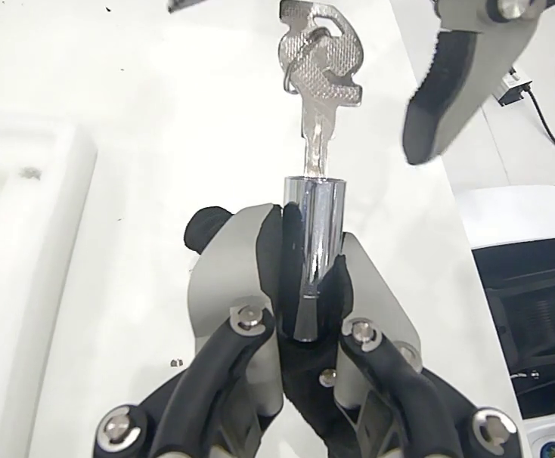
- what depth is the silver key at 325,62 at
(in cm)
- It's 10.7 centimetres away.
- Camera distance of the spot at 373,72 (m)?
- The spot at 373,72 sits about 0.438 metres away.
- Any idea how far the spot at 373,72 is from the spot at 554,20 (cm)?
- Roughly 186.2 centimetres.
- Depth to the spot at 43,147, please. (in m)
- Looks like 0.309 metres.
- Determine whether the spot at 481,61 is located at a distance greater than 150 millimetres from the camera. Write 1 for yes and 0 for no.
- 0
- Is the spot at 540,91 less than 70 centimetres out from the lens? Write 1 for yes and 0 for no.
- 0
